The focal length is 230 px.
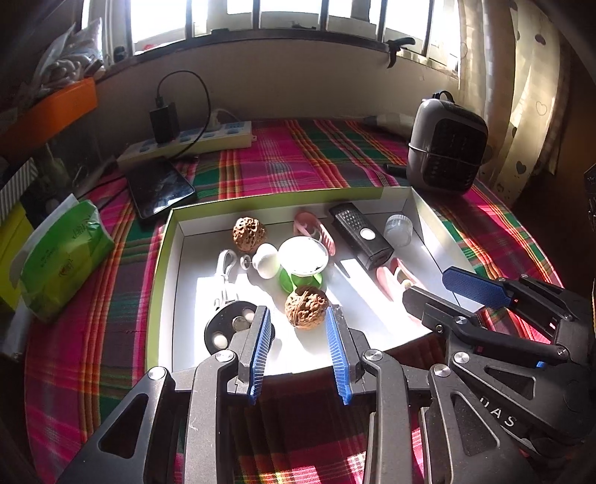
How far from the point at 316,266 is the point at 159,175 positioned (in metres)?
0.267

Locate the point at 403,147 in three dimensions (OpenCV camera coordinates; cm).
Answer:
(21.2, -21.0, 38.8)

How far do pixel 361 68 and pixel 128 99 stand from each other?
1.692 feet

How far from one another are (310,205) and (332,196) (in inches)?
0.89

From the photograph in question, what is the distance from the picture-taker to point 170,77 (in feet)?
1.018

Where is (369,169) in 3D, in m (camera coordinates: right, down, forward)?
(0.103, -0.121, 0.305)

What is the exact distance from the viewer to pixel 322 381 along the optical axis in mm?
132

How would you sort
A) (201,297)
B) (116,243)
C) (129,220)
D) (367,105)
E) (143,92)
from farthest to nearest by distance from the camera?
(367,105)
(143,92)
(129,220)
(116,243)
(201,297)

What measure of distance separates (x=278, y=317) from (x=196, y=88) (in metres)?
0.471

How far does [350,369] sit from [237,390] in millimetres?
40

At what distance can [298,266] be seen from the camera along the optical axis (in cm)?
15.1

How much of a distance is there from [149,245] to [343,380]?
0.217 meters

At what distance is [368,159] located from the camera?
33.5 cm

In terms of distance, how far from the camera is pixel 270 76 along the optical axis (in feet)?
1.219

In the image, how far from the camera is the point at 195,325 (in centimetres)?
15.0

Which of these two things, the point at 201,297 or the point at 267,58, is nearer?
the point at 201,297

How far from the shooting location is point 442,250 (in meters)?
0.186

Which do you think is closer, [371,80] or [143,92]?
[143,92]

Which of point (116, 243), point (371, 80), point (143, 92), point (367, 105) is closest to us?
point (116, 243)

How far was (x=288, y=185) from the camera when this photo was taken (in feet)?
0.879

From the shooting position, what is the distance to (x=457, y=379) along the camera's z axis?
5.7cm

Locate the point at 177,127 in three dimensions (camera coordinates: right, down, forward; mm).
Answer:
(-218, -229, 329)

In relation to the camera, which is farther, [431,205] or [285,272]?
[431,205]
